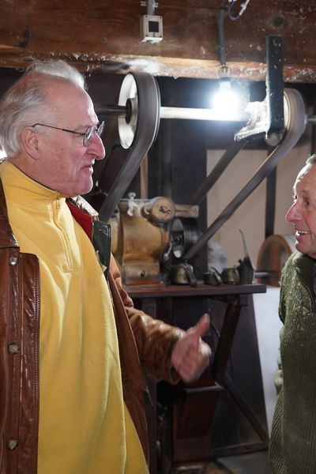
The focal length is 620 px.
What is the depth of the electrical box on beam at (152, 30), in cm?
269.5
